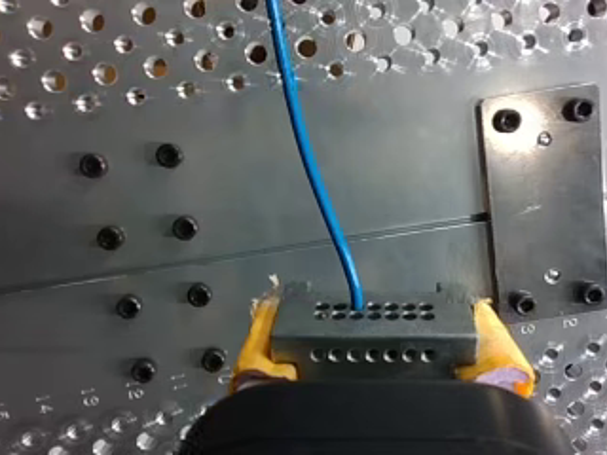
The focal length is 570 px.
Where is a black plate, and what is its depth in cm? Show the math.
Location: (545, 200)
Endpoints: (537, 90), (555, 315)
Size in the image = √((555 − 537)² + (315 − 90)²) = 226 px
True size ≈ 9.9 cm
Depth = focal length × true size ÷ size in the image = 570 × 9.9 ÷ 226 = 25.0 cm
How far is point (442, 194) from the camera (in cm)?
24.7
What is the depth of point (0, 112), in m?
0.23
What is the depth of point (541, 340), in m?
0.27
